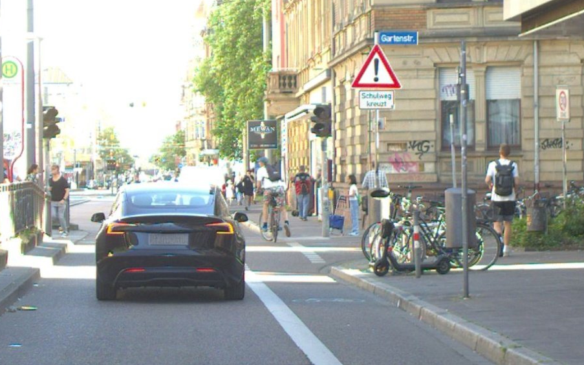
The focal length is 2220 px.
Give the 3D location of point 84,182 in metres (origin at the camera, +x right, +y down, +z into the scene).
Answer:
(-4.77, 0.00, 50.80)

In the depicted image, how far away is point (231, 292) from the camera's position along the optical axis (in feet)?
86.7

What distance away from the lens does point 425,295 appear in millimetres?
26953

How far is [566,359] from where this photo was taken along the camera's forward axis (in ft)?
58.5

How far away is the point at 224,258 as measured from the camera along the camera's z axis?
86.2ft

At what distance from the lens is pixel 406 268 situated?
1248 inches

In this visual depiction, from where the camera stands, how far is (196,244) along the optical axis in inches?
1030

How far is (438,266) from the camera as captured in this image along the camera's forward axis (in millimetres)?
30637

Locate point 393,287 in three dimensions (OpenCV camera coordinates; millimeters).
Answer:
(1354, 1395, 29753)

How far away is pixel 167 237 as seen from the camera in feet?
84.9

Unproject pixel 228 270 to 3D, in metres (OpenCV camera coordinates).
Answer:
(-0.75, 1.03, 26.21)

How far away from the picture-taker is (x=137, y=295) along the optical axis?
28763mm
